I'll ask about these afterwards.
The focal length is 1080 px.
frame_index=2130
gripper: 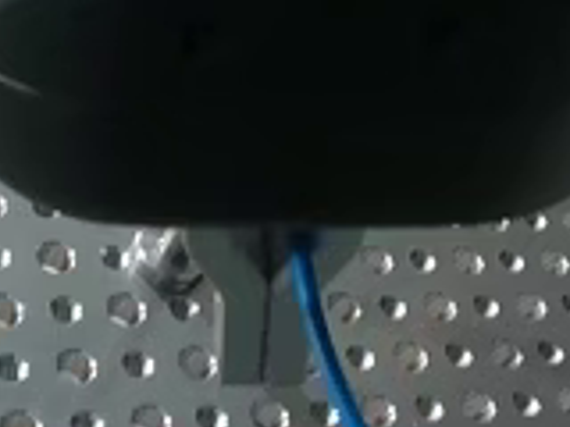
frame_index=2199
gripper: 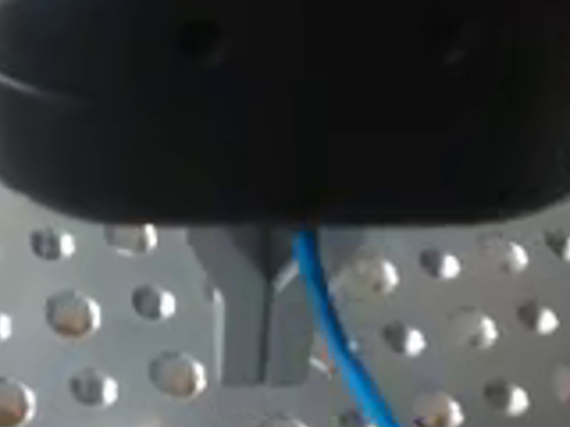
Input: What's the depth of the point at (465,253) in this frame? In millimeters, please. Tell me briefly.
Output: The depth is 208 millimetres.
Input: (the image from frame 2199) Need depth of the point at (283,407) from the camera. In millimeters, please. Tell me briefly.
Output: About 176 millimetres from the camera.
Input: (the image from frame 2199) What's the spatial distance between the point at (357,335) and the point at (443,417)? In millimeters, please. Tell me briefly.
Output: Best guess: 20 millimetres.
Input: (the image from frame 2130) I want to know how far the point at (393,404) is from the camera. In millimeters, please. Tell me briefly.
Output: Roughly 254 millimetres.
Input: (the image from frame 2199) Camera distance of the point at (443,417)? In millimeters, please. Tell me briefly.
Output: 185 millimetres from the camera.
